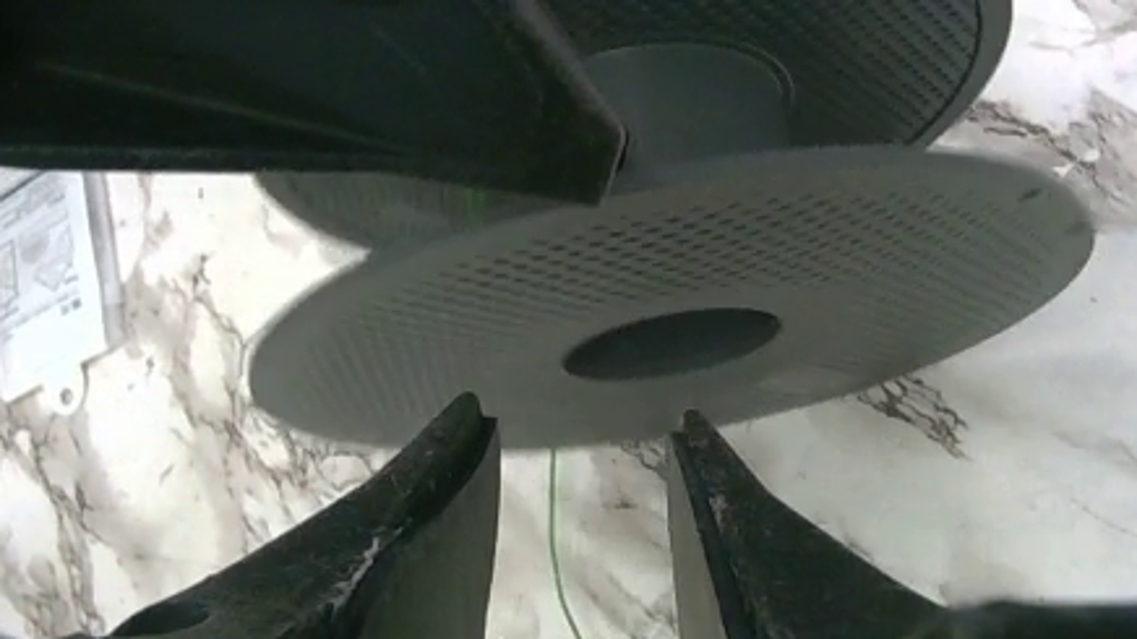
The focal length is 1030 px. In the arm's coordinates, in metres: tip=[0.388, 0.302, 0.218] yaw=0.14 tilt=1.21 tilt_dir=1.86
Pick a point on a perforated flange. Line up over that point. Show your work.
Perforated flange: pixel (734, 329)
Going straight down, the gripper lands at: (850, 538)
Error right in the image ≈ 0.004 m
Error up in the image ≈ 0.034 m
Image right, in the arm's axes = (cos(yaw), sin(yaw)) = (cos(0.14), sin(0.14)) = (0.990, 0.140)
Image up, in the arm's axes = (-sin(yaw), cos(yaw)) = (-0.140, 0.990)
Move = error right * image right + error up * image up = 0.004 * (0.990, 0.140) + 0.034 * (-0.140, 0.990) = (-0.001, 0.034) m
Goal = tip + move = (0.388, 0.302) + (-0.001, 0.034) = (0.387, 0.336) m
Length of the move = sqrt((-0.001)^2 + 0.034^2) = 0.034 m
Lined up before moving (within 0.02 m)? 0.034 >= 0.02, so no
